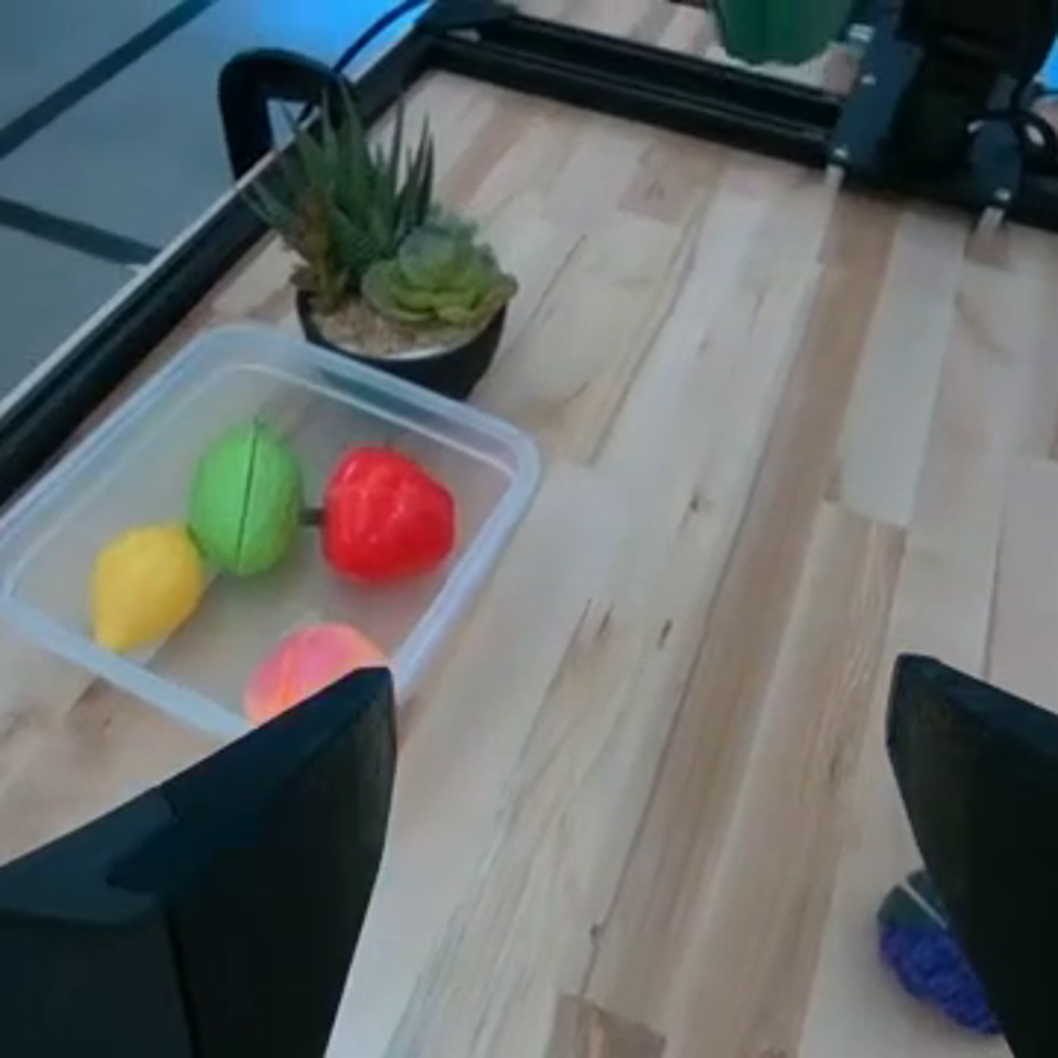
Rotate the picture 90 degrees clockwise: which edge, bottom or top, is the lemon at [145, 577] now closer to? Top.
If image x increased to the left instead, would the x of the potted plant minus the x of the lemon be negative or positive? Negative.
